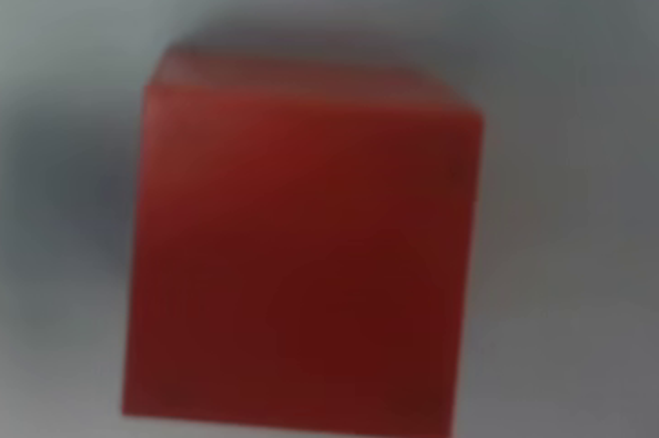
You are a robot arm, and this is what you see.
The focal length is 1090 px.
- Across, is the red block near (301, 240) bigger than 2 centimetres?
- Yes.
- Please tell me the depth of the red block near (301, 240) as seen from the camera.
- 13.2 centimetres.
